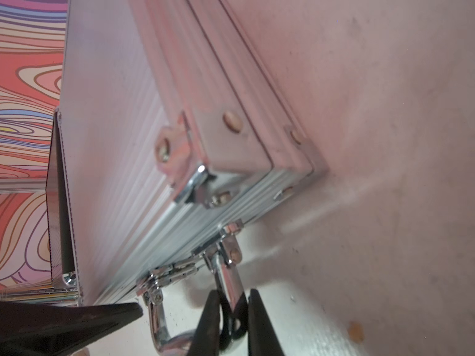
how far till the fingertips are even with the latch near <170, 277> -> The approach depth from the fingertips to the latch near <170, 277> is about 2.5 cm.
Give me the side offset to the latch near <170, 277>, measured from the fingertips. -> In the left-right direction, the latch near <170, 277> is displaced from the claw by 3.8 cm left.
